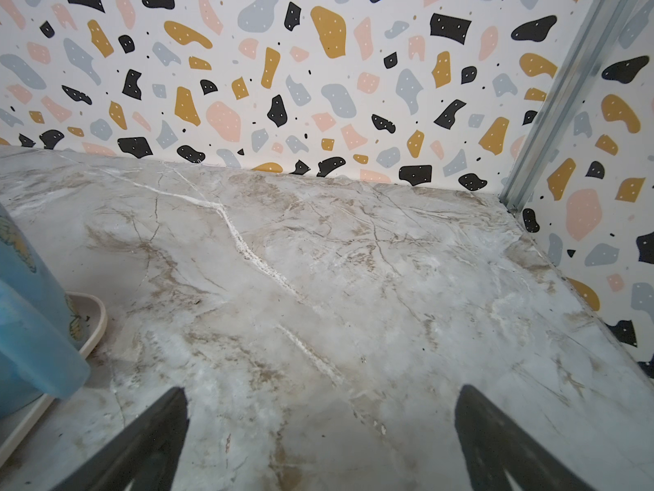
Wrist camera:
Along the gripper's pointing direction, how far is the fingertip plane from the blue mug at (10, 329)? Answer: 4.0 cm.
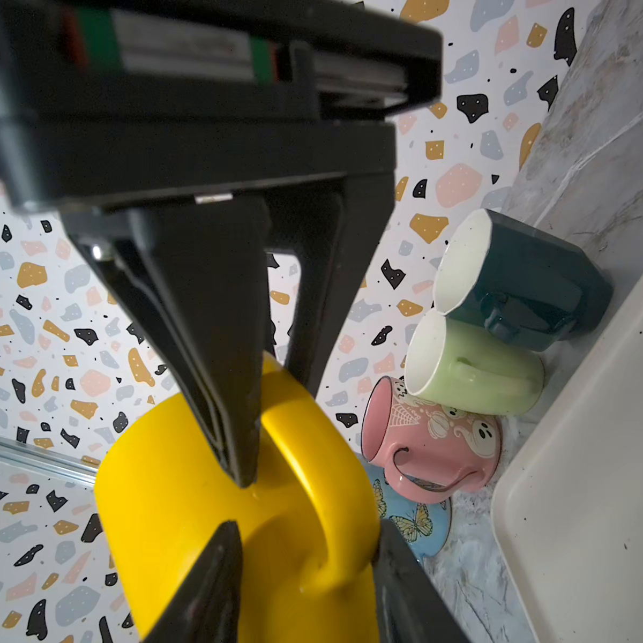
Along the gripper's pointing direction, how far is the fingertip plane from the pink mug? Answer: 20.2 cm.
